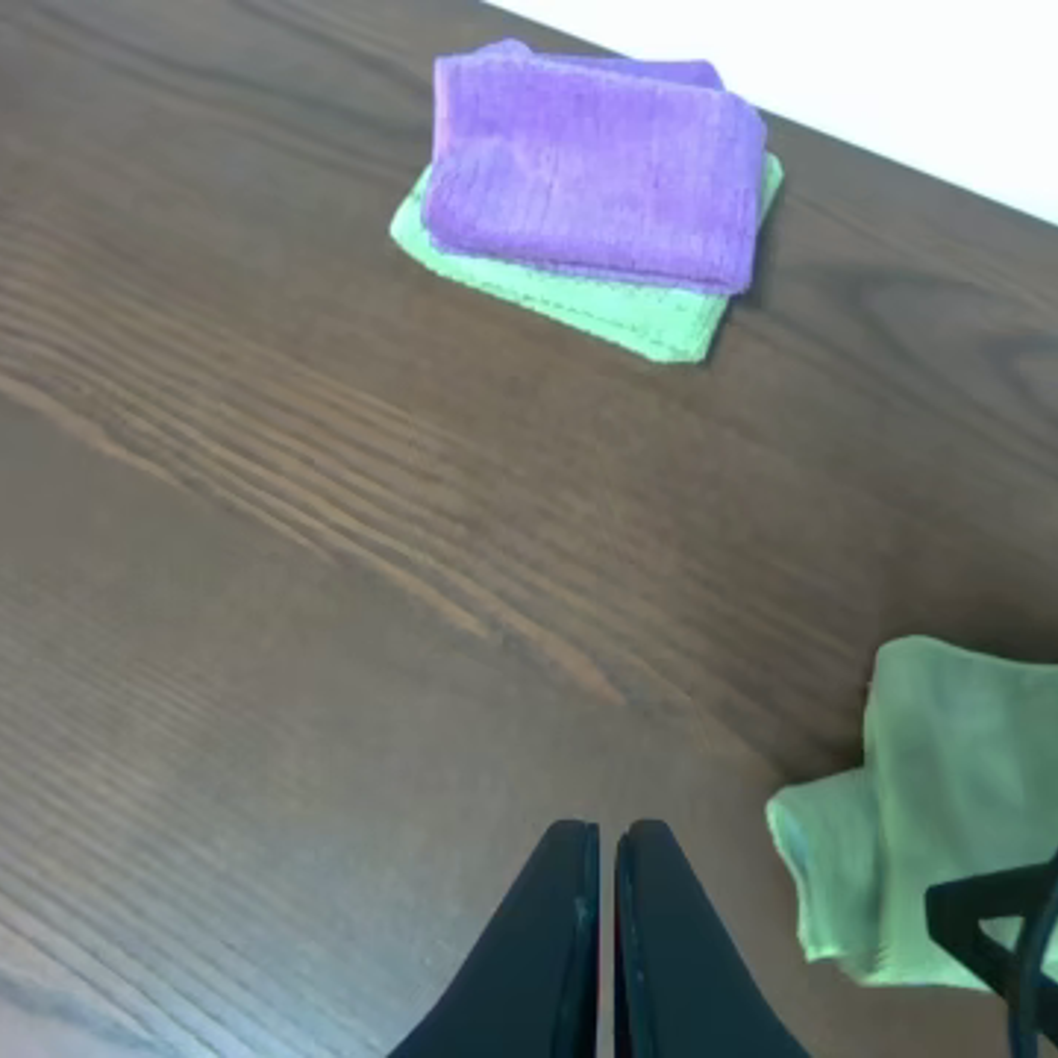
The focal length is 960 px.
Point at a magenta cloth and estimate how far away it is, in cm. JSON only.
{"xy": [601, 157], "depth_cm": 44.3}
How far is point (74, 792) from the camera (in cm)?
36.2
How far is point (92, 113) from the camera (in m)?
0.513
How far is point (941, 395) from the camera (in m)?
0.468
